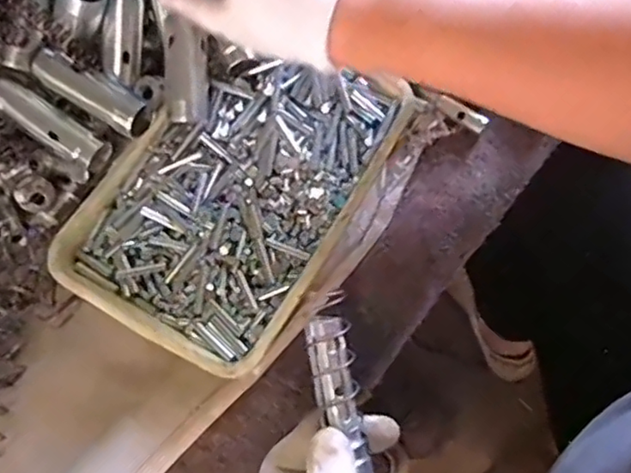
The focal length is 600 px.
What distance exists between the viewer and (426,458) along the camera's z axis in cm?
89.0

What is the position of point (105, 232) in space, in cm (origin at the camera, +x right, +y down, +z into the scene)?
(-12.4, -0.2, 36.2)

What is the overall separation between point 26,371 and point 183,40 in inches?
8.50

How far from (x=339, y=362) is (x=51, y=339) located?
0.633 ft

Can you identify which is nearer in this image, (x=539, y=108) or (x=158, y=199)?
(x=539, y=108)

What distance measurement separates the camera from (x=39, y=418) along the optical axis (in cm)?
36.0

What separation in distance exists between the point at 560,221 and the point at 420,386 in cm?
40.6

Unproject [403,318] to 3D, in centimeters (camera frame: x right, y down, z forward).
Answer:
(5.3, 5.0, 35.8)

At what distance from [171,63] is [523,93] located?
7.71 inches

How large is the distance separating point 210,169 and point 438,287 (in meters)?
0.157

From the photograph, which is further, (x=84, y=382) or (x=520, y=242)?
(x=520, y=242)

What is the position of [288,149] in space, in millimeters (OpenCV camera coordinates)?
(-16, -52, 361)

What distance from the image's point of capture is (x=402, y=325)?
35.6cm

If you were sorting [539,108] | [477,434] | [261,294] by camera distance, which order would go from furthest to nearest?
[477,434]
[261,294]
[539,108]

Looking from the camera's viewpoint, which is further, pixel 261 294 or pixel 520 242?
pixel 520 242

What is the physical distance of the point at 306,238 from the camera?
35.5cm

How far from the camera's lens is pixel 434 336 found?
94.9cm

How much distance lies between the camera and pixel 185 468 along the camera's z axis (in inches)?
13.18

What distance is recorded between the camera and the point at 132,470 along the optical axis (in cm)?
33.7

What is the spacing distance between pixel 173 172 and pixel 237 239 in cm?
5.5

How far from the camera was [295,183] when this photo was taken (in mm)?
359

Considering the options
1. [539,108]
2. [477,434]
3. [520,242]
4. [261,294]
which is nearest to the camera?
[539,108]

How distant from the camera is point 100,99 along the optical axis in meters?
0.352
